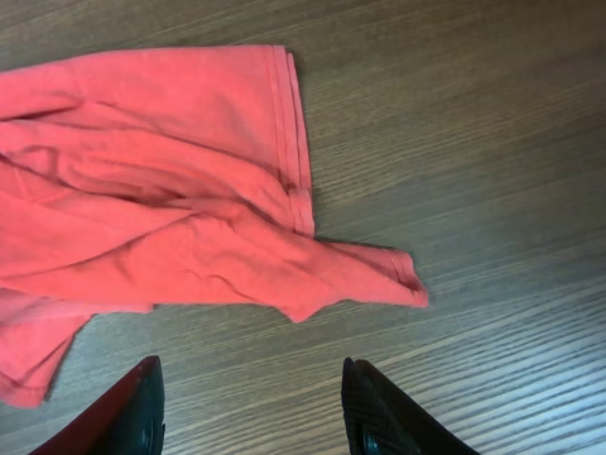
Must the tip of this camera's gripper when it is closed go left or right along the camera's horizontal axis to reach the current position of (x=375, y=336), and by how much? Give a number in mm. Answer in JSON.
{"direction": "right", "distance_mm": 63}

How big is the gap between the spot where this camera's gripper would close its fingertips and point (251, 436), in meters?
0.238

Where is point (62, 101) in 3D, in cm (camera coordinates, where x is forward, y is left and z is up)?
(29.6, 18.4, 9.7)

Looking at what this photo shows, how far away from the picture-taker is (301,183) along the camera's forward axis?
0.309m

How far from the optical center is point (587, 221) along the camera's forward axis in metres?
0.329

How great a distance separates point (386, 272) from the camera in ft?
1.007

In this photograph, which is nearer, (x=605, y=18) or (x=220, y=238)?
(x=220, y=238)

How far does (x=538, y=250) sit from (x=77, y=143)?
0.359 metres

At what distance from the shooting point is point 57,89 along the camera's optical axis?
0.296m

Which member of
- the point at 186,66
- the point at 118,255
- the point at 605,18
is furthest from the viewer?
the point at 605,18

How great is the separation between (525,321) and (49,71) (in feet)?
1.330

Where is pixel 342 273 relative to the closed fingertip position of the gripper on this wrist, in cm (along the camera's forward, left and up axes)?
(20.1, -3.7, 0.2)

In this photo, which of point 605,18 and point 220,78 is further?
point 605,18

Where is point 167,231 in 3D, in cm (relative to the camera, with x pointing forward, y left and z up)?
(27.8, 9.5, -0.3)

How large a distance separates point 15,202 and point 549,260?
1.330 ft

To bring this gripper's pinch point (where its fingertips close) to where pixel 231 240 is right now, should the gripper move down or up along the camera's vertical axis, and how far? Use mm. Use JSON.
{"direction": "up", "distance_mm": 25}

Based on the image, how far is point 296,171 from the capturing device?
12.17 inches

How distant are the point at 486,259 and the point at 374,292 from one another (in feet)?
0.303

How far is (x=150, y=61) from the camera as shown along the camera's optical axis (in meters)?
0.304

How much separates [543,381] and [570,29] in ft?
0.883

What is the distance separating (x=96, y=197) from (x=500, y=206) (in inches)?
11.92

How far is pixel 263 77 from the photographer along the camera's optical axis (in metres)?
0.310

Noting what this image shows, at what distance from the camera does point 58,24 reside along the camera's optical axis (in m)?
0.302

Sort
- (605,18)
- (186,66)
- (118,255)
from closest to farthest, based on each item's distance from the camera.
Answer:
(118,255) < (186,66) < (605,18)

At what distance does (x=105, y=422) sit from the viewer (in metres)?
0.060

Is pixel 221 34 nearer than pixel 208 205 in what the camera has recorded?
No

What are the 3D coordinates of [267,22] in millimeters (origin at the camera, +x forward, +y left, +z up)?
(317, 28, 160)
